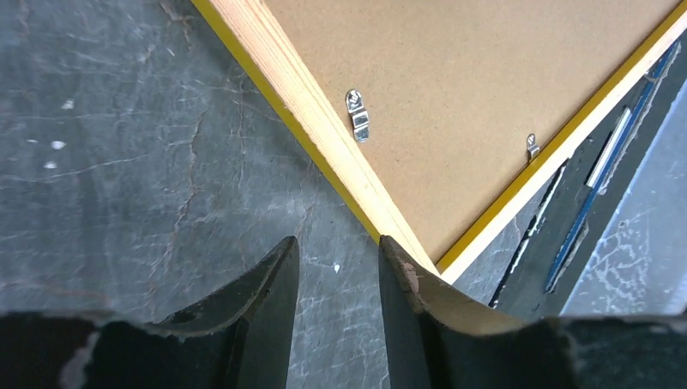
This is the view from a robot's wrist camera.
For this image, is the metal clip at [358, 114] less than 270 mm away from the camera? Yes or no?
Yes.
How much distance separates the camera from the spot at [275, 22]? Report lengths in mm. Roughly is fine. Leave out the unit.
124
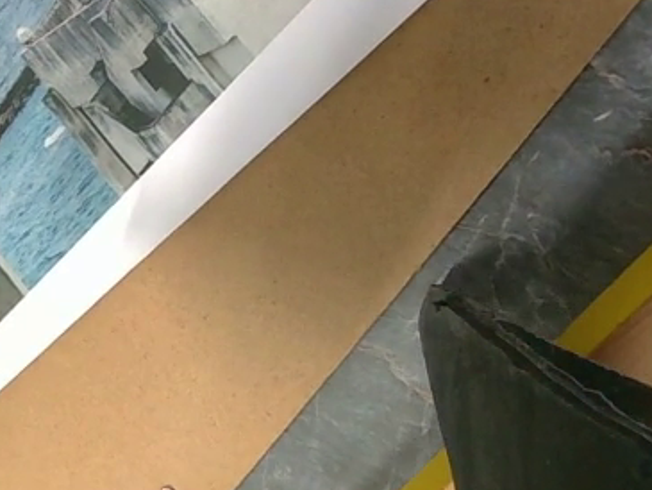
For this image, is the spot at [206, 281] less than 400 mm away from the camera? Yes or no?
Yes.
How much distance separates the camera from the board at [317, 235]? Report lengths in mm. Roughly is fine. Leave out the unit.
163
